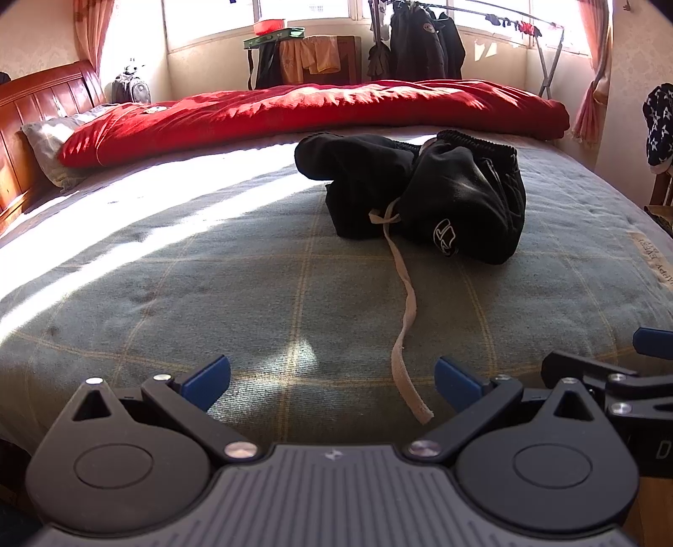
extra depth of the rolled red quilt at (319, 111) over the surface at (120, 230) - 32.7 cm
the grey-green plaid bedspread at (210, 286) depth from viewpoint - 30.0 cm
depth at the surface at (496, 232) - 26.1 cm
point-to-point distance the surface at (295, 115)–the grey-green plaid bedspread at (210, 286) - 64.5 cm
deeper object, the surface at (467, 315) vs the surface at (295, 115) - The surface at (295, 115)
